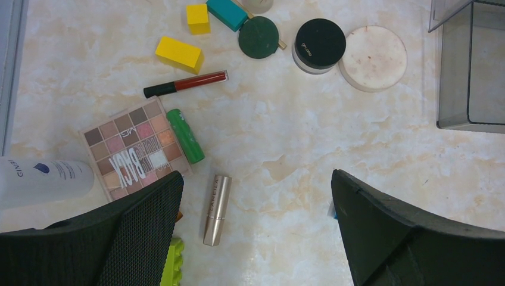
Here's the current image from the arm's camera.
Name the horizontal direction in the image that the lip gloss tube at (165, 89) should be moved to align with the gripper.
[A] left
[B] right
B
Left or right: which way does the lip gloss tube travel to reach the white bottle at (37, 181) in this shot?
[A] left
[B] right
A
Say whether the white bottle appears up or down from the lip gloss tube in the image.
[A] down
[B] up
A
Does forward motion of 30 centimetres put the gripper's fingertips on the far side of the point level with the lip gloss tube?
[A] No
[B] Yes
B
